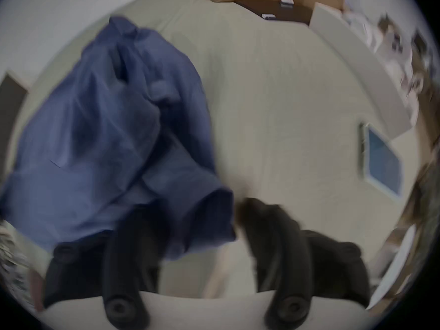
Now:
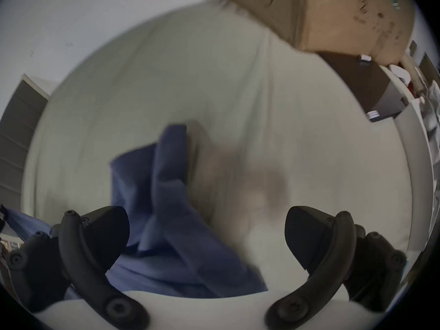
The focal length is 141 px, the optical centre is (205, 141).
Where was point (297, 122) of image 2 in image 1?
[193, 18]
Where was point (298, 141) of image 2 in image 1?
[190, 23]
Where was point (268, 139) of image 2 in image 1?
[172, 26]
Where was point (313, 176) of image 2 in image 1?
[198, 31]
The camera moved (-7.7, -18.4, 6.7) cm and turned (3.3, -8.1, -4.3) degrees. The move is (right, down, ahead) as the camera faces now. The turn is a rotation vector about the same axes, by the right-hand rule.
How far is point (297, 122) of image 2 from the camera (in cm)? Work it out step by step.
In image 1: (193, 18)
Lens distortion: too large to triangulate
Depth ≈ 13.1 cm
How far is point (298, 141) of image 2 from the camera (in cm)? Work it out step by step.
In image 1: (190, 23)
Lens distortion: too large to triangulate
Depth ≈ 12.3 cm
